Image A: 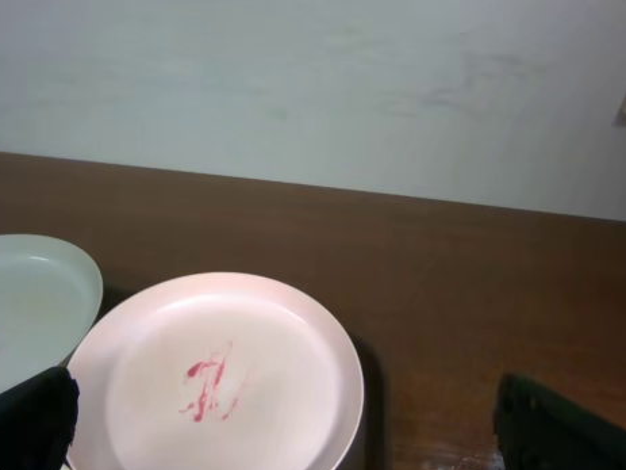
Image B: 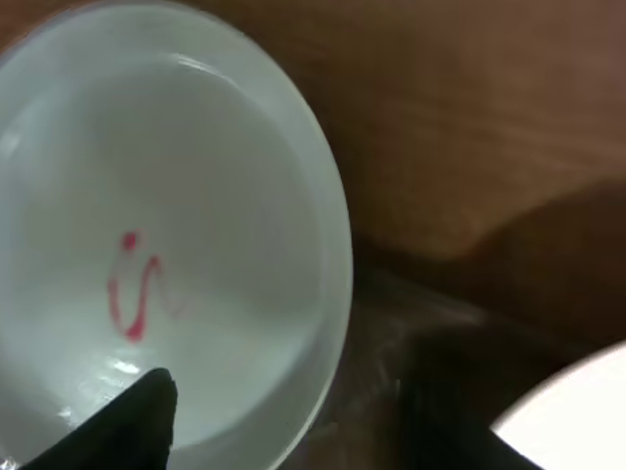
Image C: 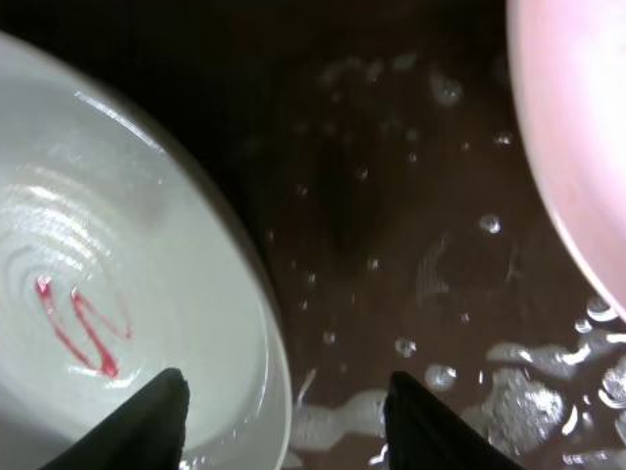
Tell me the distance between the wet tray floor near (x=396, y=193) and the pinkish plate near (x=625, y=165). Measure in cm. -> roughly 4.5 centimeters
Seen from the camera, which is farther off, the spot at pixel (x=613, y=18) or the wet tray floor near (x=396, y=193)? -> the wet tray floor near (x=396, y=193)
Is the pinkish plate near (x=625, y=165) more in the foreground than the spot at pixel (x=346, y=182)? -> yes
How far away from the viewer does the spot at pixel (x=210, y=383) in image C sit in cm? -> roughly 14.7 centimeters
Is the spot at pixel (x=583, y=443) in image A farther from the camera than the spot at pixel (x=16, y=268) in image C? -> no
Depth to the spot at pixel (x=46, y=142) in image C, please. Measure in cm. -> roughly 12.1 centimeters
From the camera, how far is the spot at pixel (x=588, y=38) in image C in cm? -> roughly 7.9 centimeters
